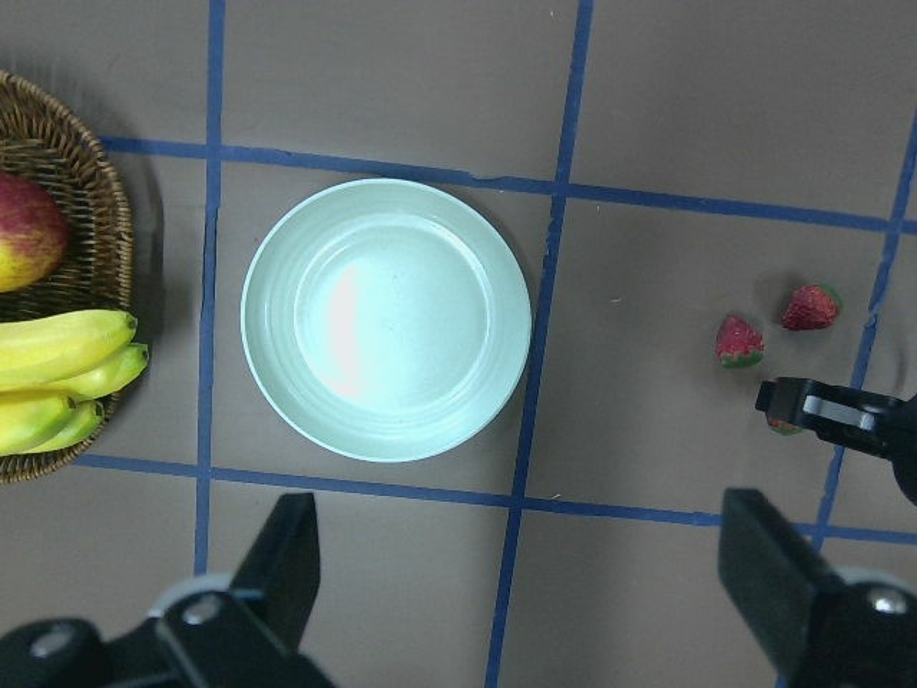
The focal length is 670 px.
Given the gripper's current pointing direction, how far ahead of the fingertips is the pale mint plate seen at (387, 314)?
~0.315 m
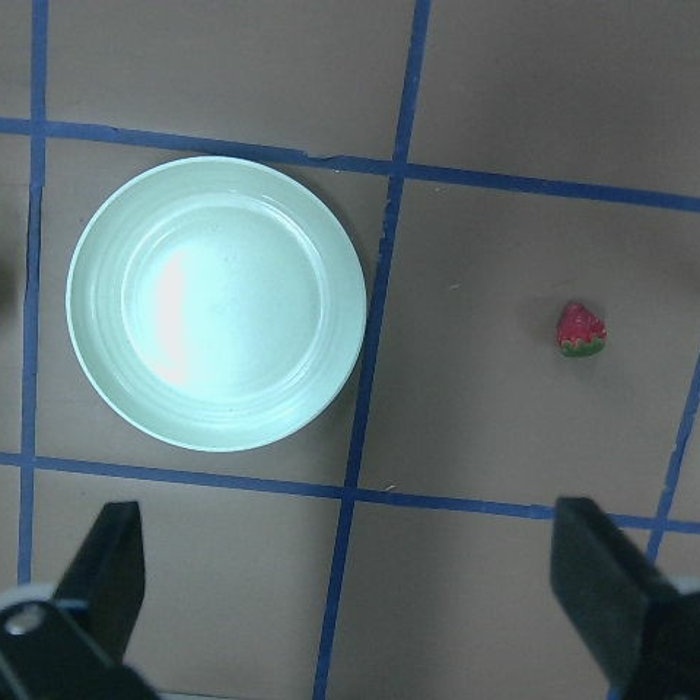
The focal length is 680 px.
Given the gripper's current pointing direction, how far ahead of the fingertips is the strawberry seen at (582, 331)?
~0.301 m
